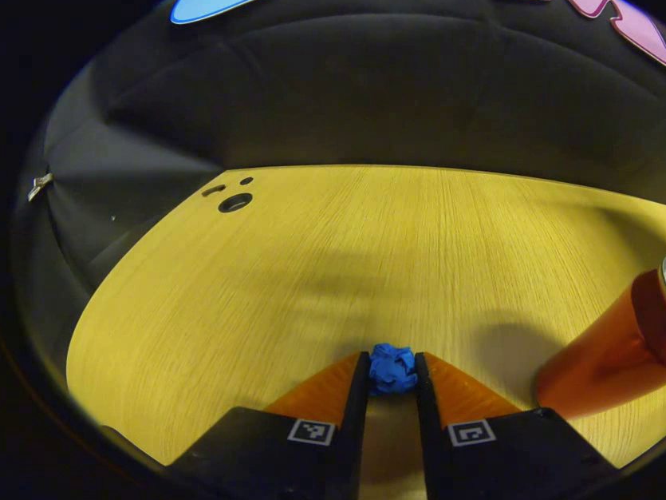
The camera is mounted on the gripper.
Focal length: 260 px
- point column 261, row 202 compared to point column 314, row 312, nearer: point column 314, row 312
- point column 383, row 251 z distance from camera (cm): 22.2
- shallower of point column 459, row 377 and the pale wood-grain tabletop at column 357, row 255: point column 459, row 377
